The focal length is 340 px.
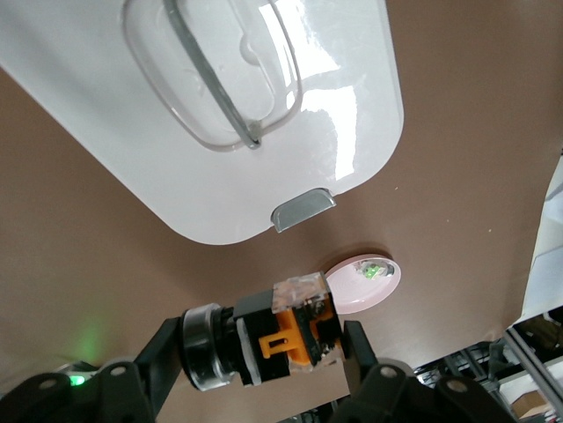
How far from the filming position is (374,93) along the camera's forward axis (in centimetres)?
26.9

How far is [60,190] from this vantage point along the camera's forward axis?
0.43 m

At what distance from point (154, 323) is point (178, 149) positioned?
504mm

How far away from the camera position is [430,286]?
80.1 cm

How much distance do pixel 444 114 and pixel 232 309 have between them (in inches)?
18.11

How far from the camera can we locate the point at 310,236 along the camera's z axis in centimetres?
59.3

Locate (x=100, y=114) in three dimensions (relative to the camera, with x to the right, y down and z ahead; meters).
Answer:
(-0.128, -0.071, 0.237)

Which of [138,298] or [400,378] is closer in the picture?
[400,378]

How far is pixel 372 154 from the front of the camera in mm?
308

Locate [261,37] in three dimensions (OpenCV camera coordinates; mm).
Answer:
(-15, -119, 227)

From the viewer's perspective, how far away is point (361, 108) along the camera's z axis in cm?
27.6

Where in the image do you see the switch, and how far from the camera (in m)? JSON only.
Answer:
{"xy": [283, 337], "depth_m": 0.134}

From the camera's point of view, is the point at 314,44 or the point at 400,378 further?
the point at 314,44

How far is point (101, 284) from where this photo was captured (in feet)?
1.83

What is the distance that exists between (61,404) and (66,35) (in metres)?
0.20

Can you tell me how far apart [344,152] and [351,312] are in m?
0.56

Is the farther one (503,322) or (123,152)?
(503,322)

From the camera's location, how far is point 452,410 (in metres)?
0.09
